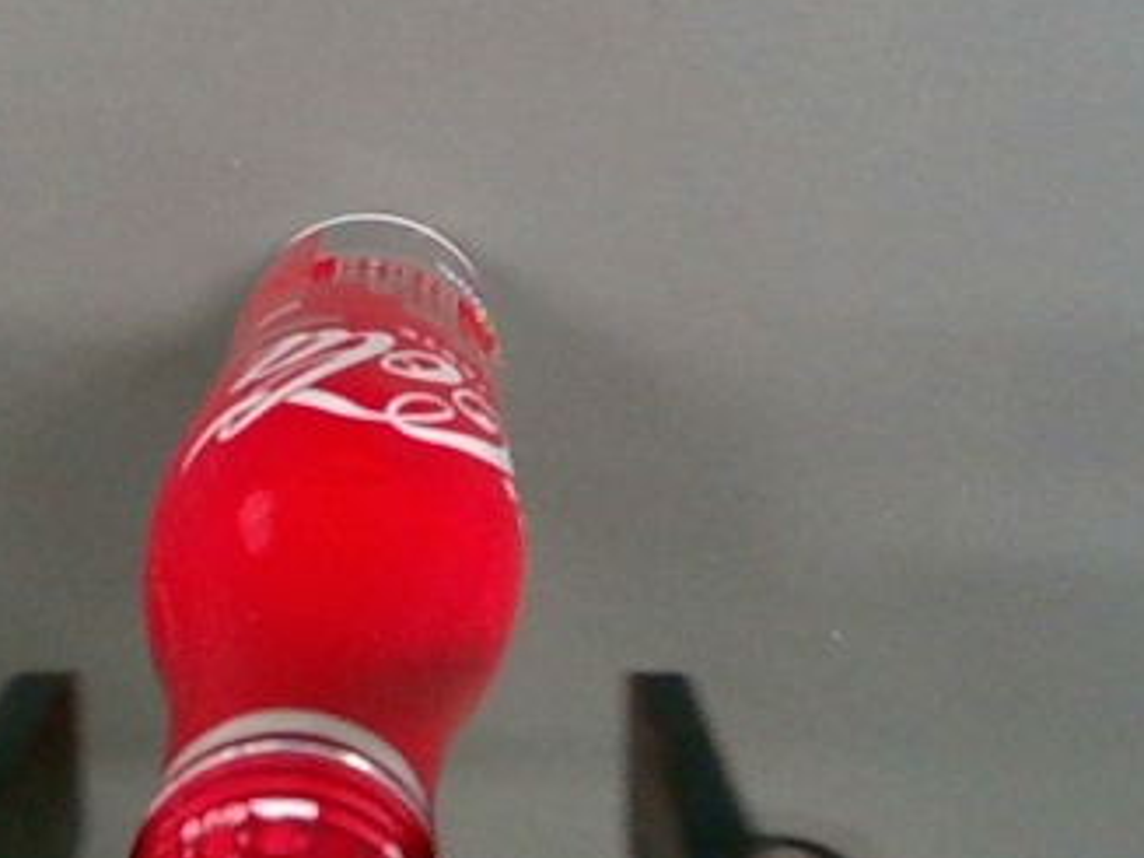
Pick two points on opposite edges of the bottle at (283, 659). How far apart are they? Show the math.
Physical size ≈ 3.9 cm
Opposite edges: (152, 649), (490, 676)
Size in the image = √((490 - 152)² + (676 - 649)²) = 339 px
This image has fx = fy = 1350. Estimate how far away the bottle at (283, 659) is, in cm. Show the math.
Depth = focal length × physical size / size in the image = 1350 × 3.9 / 339 = 15.5 cm
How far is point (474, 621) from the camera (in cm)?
15.2
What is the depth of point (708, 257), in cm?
28.8
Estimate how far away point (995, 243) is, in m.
0.289
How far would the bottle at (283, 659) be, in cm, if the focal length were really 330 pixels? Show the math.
Depth = focal length × physical size / size in the image = 330 × 3.9 / 339 = 3.8 cm
